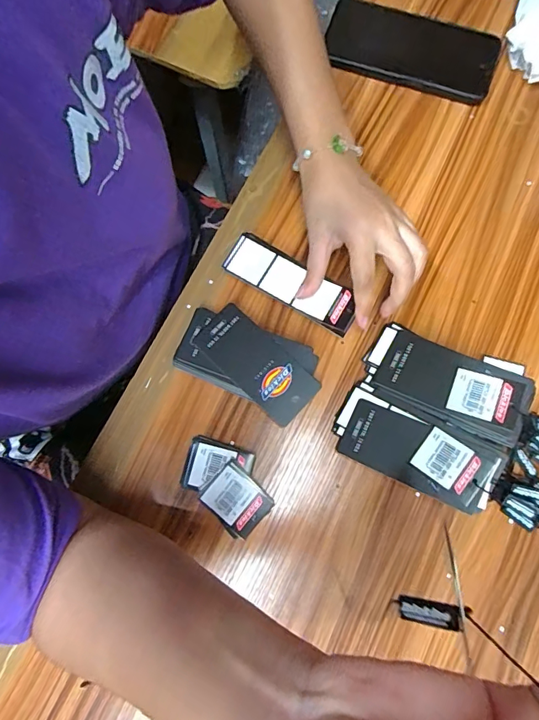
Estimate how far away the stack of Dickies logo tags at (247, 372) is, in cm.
37.7
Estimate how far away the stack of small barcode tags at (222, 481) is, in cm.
35.8
